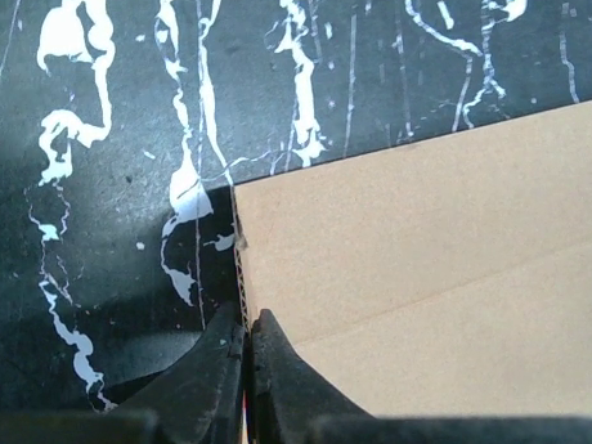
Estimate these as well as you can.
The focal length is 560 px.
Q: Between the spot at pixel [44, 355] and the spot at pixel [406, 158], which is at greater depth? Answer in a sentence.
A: Of the spot at pixel [44, 355] and the spot at pixel [406, 158], the more distant from the viewpoint is the spot at pixel [406, 158].
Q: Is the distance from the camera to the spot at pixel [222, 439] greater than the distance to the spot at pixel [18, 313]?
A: no
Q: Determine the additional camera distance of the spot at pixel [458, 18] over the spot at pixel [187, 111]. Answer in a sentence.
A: Relative to the camera, the spot at pixel [458, 18] is deeper than the spot at pixel [187, 111] by 4 centimeters.
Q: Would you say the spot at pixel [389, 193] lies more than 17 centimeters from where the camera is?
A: yes
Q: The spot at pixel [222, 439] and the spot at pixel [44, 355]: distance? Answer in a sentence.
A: From the spot at pixel [222, 439] to the spot at pixel [44, 355] it is 12 centimeters.
